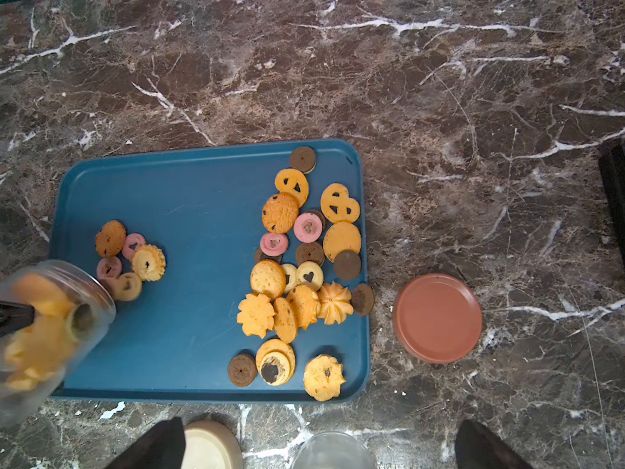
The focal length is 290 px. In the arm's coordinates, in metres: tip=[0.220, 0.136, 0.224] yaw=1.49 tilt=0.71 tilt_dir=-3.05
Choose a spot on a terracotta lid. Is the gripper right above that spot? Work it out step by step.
Terracotta lid: pixel (436, 317)
Going straight down, the gripper lands at: (349, 371)
Offset right in the picture ~ 0.085 m
Offset up in the picture ~ 0.050 m
Picture right, in the arm's axes = (cos(yaw), sin(yaw)) = (cos(1.49), sin(1.49)) = (0.081, 0.997)
Picture up, in the arm's axes = (-sin(yaw), cos(yaw)) = (-0.997, 0.081)
Move = offset right * picture right + offset up * picture up = 0.085 * (0.081, 0.997) + 0.050 * (-0.997, 0.081) = (-0.043, 0.089) m
New position = tip + move = (0.220, 0.136) + (-0.043, 0.089) = (0.177, 0.225) m
Length of the move = sqrt((-0.043)**2 + 0.089**2) = 0.099 m
Lined up (within 0.02 m)? 0.099 >= 0.02, so no
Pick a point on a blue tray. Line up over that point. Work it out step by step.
Blue tray: pixel (190, 198)
Going straight down, the gripper lands at: (349, 371)
Offset right in the picture ~ -0.189 m
Offset up in the picture ~ 0.185 m
Picture right, in the arm's axes = (cos(yaw), sin(yaw)) = (cos(1.49), sin(1.49)) = (0.081, 0.997)
Picture up, in the arm's axes = (-sin(yaw), cos(yaw)) = (-0.997, 0.081)
Move = offset right * picture right + offset up * picture up = -0.189 * (0.081, 0.997) + 0.185 * (-0.997, 0.081) = (-0.200, -0.173) m
New position = tip + move = (0.220, 0.136) + (-0.200, -0.173) = (0.020, -0.037) m
Length of the move = sqrt((-0.200)**2 + (-0.173)**2) = 0.264 m
Lined up before the move (within 0.02 m)? 0.264 >= 0.02, so no
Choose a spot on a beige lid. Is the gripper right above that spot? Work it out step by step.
Beige lid: pixel (211, 467)
Going straight down, the gripper lands at: (349, 371)
Offset right in the picture ~ -0.137 m
Offset up in the picture ~ -0.084 m
Picture right, in the arm's axes = (cos(yaw), sin(yaw)) = (cos(1.49), sin(1.49)) = (0.081, 0.997)
Picture up, in the arm's axes = (-sin(yaw), cos(yaw)) = (-0.997, 0.081)
Move = offset right * picture right + offset up * picture up = -0.137 * (0.081, 0.997) + (-0.084) * (-0.997, 0.081) = (0.073, -0.143) m
New position = tip + move = (0.220, 0.136) + (0.073, -0.143) = (0.293, -0.007) m
Length of the move = sqrt(0.073**2 + (-0.143)**2) = 0.161 m
Lined up (within 0.02 m)? 0.161 >= 0.02, so no
